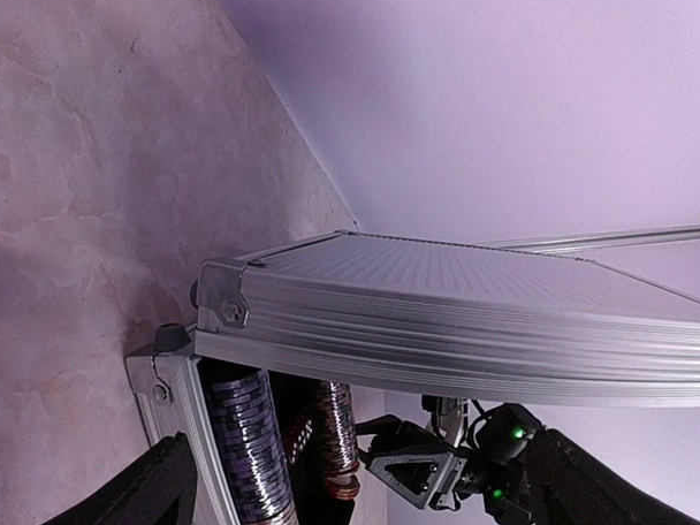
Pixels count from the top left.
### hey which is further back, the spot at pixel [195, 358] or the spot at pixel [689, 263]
the spot at pixel [689, 263]

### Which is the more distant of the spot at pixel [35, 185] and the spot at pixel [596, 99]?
the spot at pixel [596, 99]

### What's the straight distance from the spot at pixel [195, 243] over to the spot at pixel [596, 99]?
~39.6 centimetres

